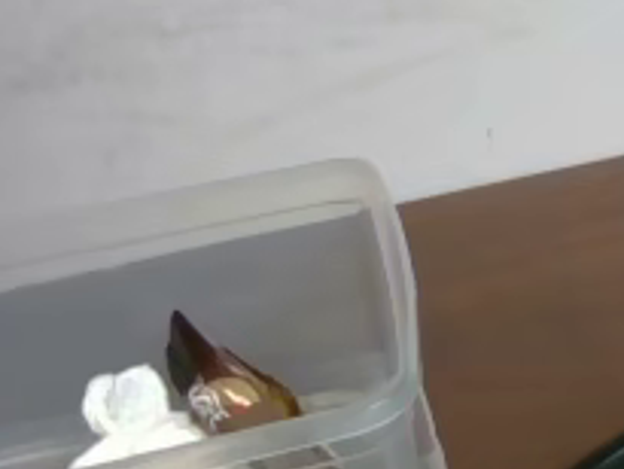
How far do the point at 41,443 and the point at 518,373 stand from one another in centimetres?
20.9

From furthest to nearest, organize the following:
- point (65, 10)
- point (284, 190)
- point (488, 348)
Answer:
1. point (65, 10)
2. point (488, 348)
3. point (284, 190)

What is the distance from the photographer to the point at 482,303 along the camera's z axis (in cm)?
49.9

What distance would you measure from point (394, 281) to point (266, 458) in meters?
0.085

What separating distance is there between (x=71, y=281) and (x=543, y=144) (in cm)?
32.0

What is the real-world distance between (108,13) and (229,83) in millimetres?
72

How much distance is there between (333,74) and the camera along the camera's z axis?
0.607 meters

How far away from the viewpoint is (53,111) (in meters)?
0.612

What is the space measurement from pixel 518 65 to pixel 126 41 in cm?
22.5

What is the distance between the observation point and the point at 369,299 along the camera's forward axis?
421 millimetres

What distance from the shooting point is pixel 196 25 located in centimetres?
59.5

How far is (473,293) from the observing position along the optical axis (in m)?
0.511

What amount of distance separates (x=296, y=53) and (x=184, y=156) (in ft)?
0.300

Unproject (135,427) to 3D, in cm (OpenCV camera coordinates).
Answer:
(-6.2, 7.1, 38.1)

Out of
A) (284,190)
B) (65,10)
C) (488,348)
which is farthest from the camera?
(65,10)

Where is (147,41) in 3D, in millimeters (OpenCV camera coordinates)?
(-86, -106, 598)

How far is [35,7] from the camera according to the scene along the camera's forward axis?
23.21 inches

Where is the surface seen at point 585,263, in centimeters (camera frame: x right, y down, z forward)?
(14.5, 1.5, 51.3)

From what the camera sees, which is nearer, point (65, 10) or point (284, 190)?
point (284, 190)

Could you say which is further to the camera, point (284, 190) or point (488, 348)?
point (488, 348)

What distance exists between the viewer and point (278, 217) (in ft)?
1.359

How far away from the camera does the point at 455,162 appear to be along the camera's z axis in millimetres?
631
